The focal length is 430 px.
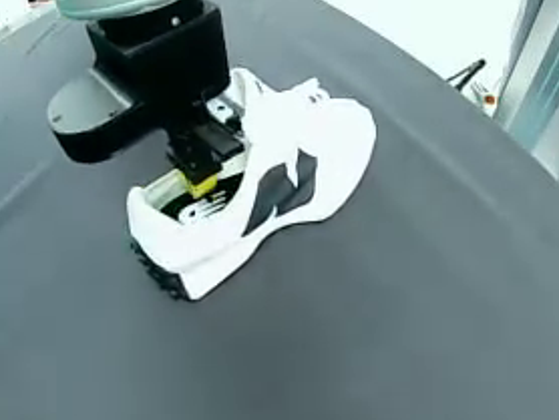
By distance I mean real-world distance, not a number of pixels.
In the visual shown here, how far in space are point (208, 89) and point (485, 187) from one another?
35.9 centimetres

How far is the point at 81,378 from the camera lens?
1.149 ft

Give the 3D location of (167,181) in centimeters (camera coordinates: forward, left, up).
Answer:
(38.2, 10.1, 2.9)

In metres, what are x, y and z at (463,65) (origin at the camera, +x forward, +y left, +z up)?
(1.889, -0.878, 0.767)

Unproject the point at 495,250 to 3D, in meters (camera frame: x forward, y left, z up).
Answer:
(0.422, -0.235, -0.032)

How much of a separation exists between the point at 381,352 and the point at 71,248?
1.135 ft

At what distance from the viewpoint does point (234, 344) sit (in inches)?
14.47

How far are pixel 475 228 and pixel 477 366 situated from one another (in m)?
0.157

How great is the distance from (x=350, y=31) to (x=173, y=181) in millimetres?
444

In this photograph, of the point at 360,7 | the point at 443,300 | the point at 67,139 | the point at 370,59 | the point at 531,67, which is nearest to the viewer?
the point at 67,139

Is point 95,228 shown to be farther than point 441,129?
No

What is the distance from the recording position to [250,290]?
0.398 m

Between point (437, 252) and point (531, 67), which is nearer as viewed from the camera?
point (437, 252)

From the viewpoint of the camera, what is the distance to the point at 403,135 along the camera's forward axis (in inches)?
20.31

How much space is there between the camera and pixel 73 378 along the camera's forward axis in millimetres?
350

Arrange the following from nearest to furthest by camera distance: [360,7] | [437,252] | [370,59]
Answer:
1. [437,252]
2. [370,59]
3. [360,7]

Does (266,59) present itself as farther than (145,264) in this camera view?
Yes

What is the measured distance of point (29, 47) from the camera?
73.2cm

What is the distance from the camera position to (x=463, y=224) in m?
0.440

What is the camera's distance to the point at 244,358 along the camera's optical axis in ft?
1.180

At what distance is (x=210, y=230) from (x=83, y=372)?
18.5cm

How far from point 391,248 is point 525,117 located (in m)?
0.573

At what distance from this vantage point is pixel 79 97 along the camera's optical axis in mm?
243
